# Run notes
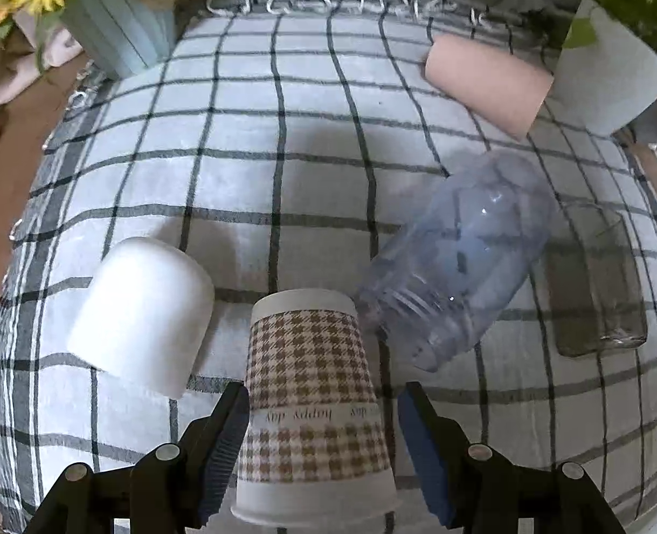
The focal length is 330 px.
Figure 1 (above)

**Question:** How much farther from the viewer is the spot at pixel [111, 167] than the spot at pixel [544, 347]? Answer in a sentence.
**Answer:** How much farther the spot at pixel [111, 167] is than the spot at pixel [544, 347] from the camera: 3.9 centimetres.

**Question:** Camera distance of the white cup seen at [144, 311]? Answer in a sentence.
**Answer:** The image puts the white cup seen at [144, 311] at a depth of 12.3 centimetres.

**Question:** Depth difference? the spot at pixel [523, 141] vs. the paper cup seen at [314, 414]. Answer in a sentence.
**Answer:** The depth of the spot at pixel [523, 141] exceeds that of the paper cup seen at [314, 414] by 14.9 centimetres.

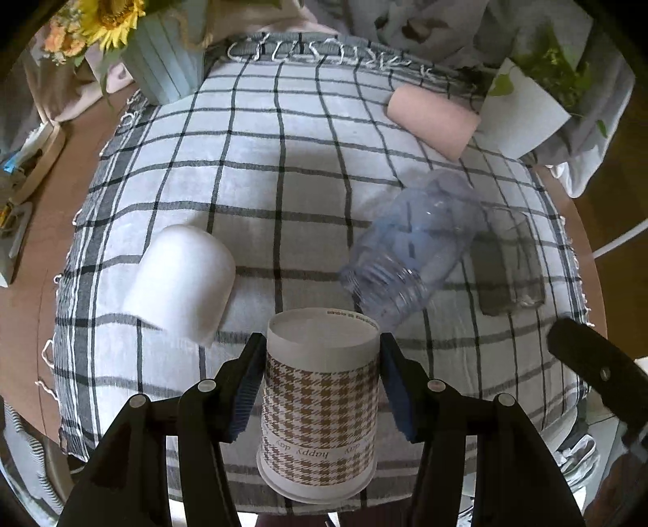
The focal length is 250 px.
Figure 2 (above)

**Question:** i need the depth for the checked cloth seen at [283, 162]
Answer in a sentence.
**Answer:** The range from the camera to the checked cloth seen at [283, 162] is 22.5 centimetres.

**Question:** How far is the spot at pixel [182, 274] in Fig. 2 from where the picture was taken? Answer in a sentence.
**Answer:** The depth at the spot at pixel [182, 274] in Fig. 2 is 12.3 centimetres.

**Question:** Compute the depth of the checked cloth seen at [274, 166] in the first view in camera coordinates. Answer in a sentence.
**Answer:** The image puts the checked cloth seen at [274, 166] in the first view at a depth of 22.3 centimetres.

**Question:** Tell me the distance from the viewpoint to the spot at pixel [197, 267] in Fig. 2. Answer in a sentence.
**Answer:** The spot at pixel [197, 267] in Fig. 2 sits 12.9 centimetres from the camera.

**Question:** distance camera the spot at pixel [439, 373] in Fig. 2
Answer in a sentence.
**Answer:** The distance from the camera to the spot at pixel [439, 373] in Fig. 2 is 18.0 centimetres.

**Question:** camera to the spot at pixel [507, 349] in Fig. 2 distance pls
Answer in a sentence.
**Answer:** By my estimate, the spot at pixel [507, 349] in Fig. 2 is 19.3 centimetres from the camera.

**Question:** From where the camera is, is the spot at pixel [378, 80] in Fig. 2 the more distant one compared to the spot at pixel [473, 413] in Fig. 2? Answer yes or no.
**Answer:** Yes

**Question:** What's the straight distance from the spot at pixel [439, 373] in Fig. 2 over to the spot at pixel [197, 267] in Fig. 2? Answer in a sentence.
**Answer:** The real-world distance between the spot at pixel [439, 373] in Fig. 2 and the spot at pixel [197, 267] in Fig. 2 is approximately 19.7 centimetres.

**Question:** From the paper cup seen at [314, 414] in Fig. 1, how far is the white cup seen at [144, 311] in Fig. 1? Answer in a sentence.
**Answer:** The segment joining the paper cup seen at [314, 414] in Fig. 1 and the white cup seen at [144, 311] in Fig. 1 has a length of 8.1 centimetres.

